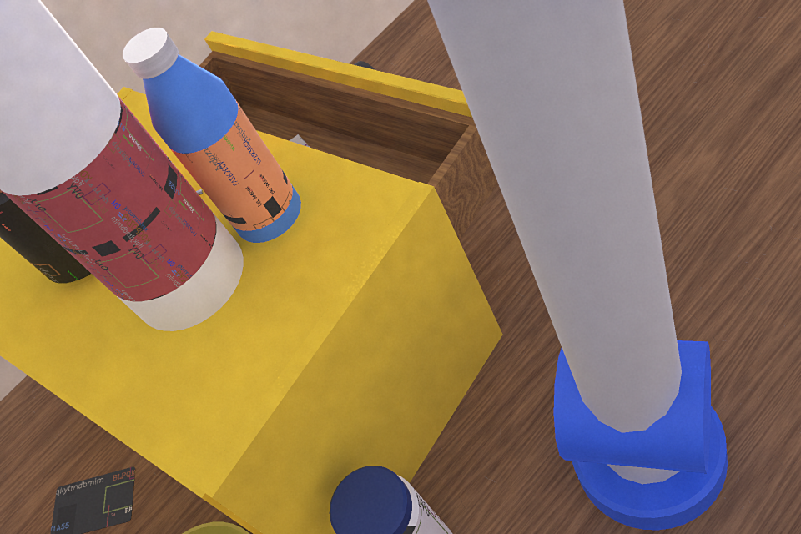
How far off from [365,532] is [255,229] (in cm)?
22.3

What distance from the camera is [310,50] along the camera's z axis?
132.2 cm

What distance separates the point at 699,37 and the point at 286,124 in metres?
0.43

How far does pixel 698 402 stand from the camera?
1.709ft

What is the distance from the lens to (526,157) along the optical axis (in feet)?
1.08

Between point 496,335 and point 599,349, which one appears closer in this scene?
point 599,349

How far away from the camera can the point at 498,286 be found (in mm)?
788

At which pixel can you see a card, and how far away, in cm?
(94, 503), 79.8 cm

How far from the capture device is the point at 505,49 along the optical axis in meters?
0.28

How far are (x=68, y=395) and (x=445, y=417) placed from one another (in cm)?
29.9

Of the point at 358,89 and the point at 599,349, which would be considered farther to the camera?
the point at 358,89

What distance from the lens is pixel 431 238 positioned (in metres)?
0.62

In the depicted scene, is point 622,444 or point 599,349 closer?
point 599,349

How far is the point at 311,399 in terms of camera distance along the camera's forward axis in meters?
0.56

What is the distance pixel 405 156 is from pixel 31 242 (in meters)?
0.32

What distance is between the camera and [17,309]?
0.67 m

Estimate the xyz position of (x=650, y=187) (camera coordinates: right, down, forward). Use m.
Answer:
(0.112, -0.036, 0.380)

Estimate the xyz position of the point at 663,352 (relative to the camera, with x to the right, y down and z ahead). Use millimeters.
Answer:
(147, 48, 474)
